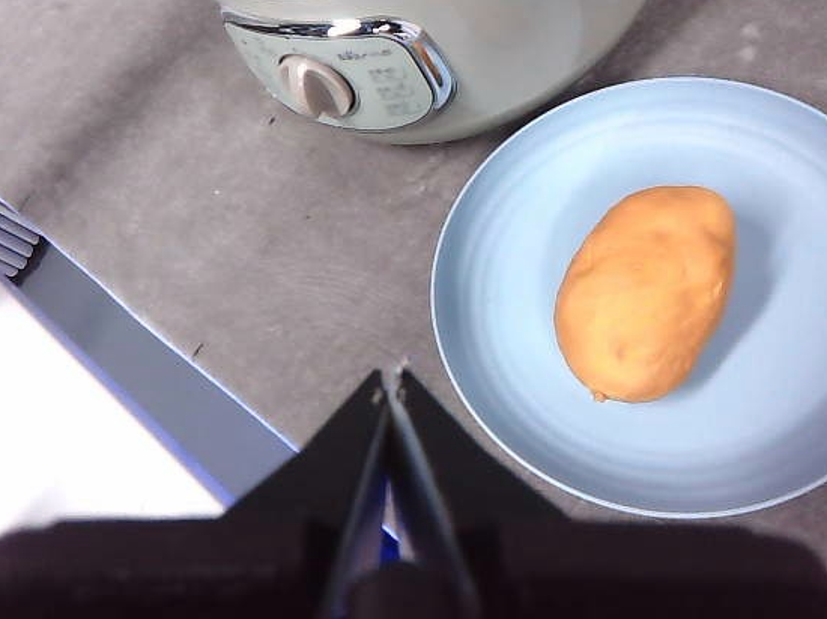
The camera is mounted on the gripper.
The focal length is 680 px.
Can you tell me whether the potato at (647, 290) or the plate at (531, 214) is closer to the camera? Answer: potato
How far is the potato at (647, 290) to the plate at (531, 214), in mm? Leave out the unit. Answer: 101
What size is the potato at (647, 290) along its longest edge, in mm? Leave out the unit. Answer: 94
